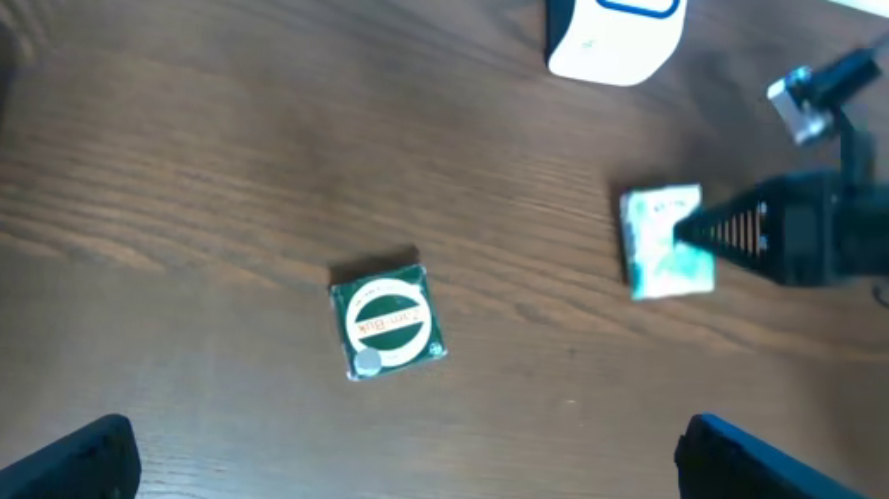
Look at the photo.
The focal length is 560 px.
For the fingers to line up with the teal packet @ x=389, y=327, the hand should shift 0.009 metres to the left.
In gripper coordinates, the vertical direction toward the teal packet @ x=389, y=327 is down.
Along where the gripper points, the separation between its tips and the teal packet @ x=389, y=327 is 0.232 metres.
